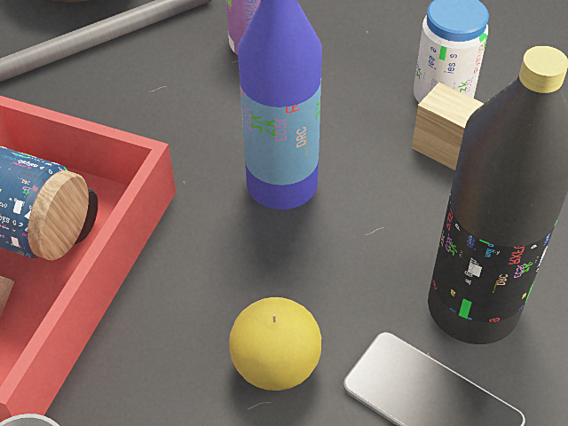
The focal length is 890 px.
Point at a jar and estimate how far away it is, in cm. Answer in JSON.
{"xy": [451, 46], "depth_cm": 92.6}
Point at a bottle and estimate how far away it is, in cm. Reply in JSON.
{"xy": [503, 203], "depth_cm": 66.6}
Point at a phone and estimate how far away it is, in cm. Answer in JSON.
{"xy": [422, 390], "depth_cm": 78.9}
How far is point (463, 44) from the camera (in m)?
0.925
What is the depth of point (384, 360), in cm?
80.7
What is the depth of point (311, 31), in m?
0.785
